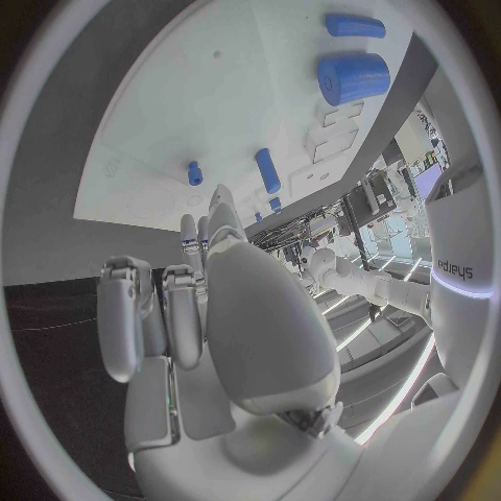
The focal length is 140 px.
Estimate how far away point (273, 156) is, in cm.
16.4
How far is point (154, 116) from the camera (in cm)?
6.7
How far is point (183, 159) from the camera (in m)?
0.11
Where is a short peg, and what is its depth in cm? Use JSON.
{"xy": [268, 168], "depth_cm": 13.7}
